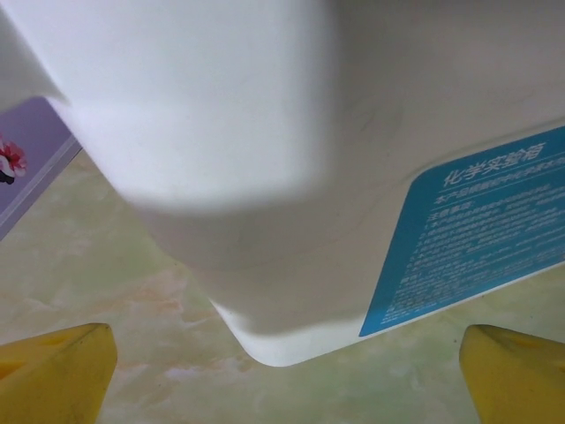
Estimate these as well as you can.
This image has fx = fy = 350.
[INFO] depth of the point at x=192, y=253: 7.3 cm
